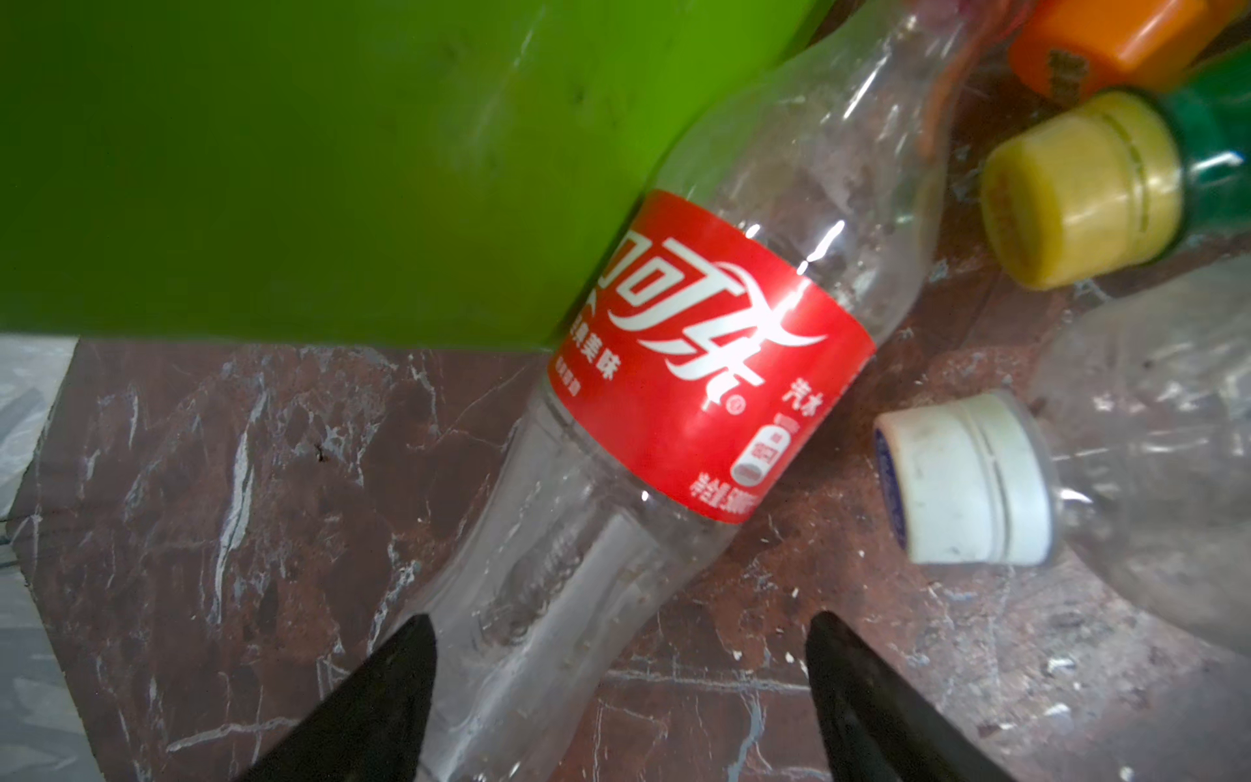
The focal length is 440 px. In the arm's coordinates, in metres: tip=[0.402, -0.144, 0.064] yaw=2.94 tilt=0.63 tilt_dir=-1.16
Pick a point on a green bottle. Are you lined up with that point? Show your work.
Green bottle: at (1127, 174)
Where the gripper would land, going straight down: (682, 560)
Gap right in the picture ~ 0.089 m
Gap up in the picture ~ 0.084 m
Picture right, in the arm's axes = (cos(yaw), sin(yaw)) = (cos(2.94), sin(2.94)) = (-0.980, 0.200)
Picture up, in the arm's axes = (-sin(yaw), cos(yaw)) = (-0.200, -0.980)
Move = gap right * picture right + gap up * picture up = 0.089 * (-0.980, 0.200) + 0.084 * (-0.200, -0.980) = (-0.104, -0.065) m
Target = tip + move = (0.402, -0.144) + (-0.104, -0.065) = (0.298, -0.209) m
Distance to move = sqrt((-0.104)**2 + (-0.065)**2) = 0.123 m
Lined up (within 0.02 m)? 0.123 >= 0.02, so no
